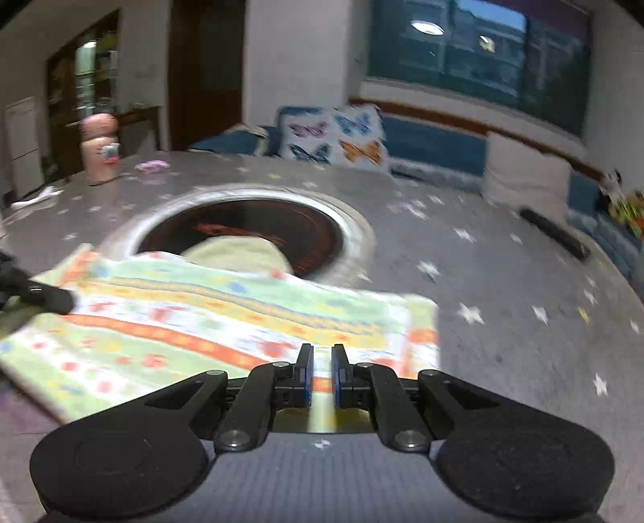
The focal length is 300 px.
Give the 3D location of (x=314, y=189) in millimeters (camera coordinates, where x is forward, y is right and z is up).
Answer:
(452, -13, 138)

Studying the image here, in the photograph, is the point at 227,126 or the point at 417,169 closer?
the point at 417,169

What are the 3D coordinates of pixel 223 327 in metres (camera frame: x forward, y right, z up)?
(0.177, -0.061, -0.030)

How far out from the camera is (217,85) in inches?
83.37

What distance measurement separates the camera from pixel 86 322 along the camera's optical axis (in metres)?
0.167

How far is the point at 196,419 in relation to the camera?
6.1cm

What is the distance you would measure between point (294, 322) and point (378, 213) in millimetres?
253

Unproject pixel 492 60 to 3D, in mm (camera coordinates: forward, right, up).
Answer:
(1727, 1447, 1857)

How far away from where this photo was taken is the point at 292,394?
9.0 centimetres

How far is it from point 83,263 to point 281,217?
0.787 ft

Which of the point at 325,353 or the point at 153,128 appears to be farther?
the point at 153,128

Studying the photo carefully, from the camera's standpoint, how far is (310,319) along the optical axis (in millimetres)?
195

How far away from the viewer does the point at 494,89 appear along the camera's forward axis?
73.40 inches

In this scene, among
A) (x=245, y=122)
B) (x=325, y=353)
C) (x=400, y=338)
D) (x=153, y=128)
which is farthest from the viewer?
(x=153, y=128)

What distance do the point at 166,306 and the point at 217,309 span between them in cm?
3.8

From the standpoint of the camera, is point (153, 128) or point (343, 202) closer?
point (343, 202)

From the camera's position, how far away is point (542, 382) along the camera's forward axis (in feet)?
0.558

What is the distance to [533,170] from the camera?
133.3 cm

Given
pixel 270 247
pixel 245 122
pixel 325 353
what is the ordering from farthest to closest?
pixel 245 122 > pixel 270 247 > pixel 325 353

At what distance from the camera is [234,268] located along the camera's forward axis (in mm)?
239

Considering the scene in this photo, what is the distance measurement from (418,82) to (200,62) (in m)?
1.992

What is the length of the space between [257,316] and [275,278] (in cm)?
4.0

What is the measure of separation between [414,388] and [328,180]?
464 mm
